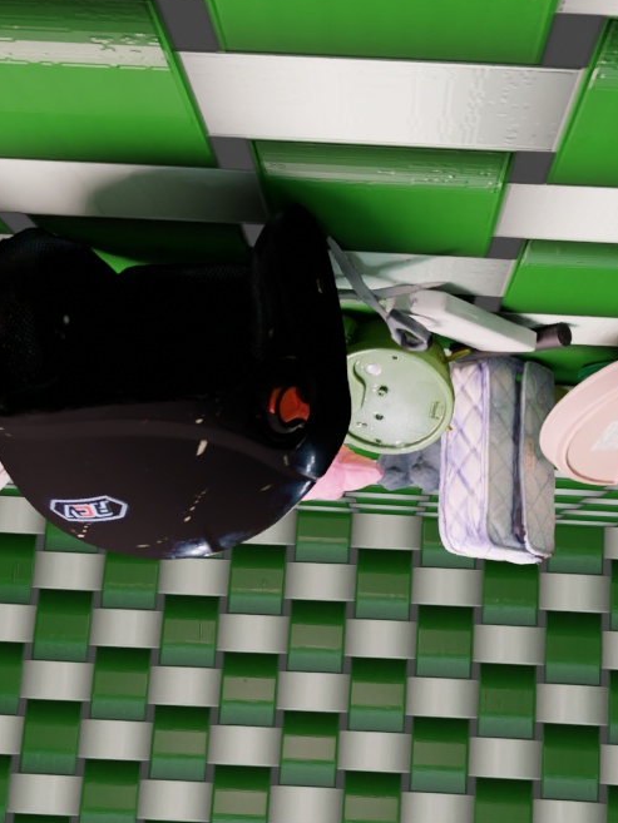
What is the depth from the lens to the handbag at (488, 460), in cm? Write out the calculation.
Opposite edges: (496, 356), (495, 560)
Real size parallel to the image plane ≈ 19.6 cm
Apparent size = √((496 − 495)² + (560 − 356)²) = 204 px
Focal length ≈ 1150 px
Depth = focal length × real size ÷ apparent size = 1150 × 19.6 ÷ 204 = 110.5 cm
